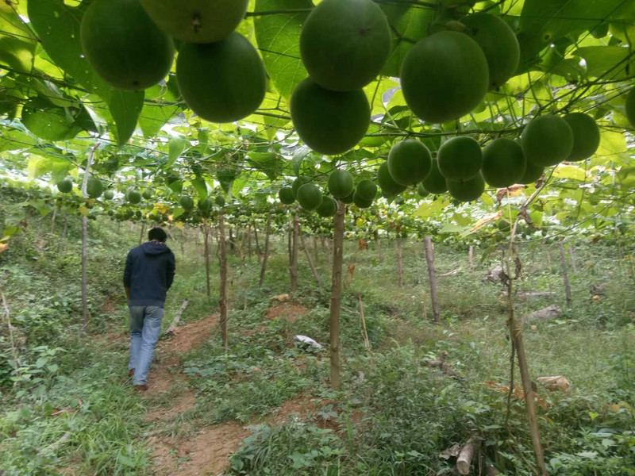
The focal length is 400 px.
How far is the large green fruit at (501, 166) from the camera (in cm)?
134.3
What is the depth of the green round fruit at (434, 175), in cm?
165.8
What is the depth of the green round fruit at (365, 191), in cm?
250.6
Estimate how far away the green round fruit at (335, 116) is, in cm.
89.5
